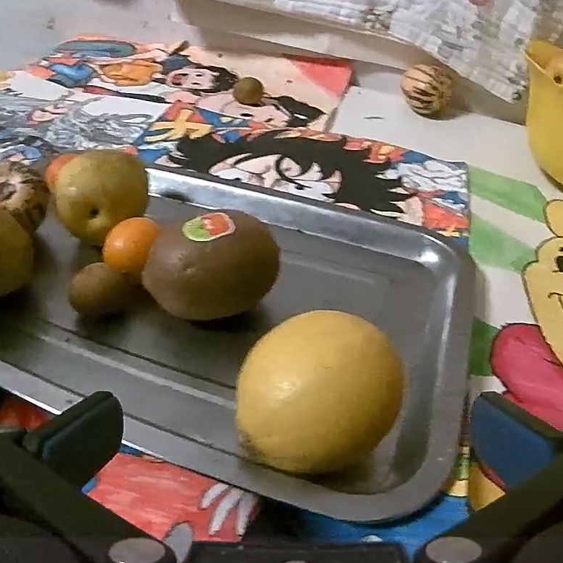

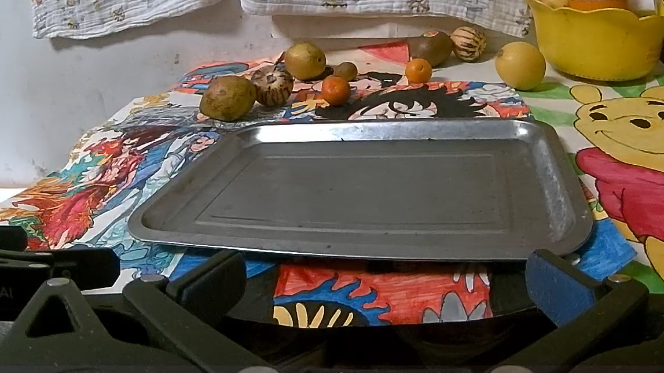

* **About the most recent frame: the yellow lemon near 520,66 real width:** 0.062 meters
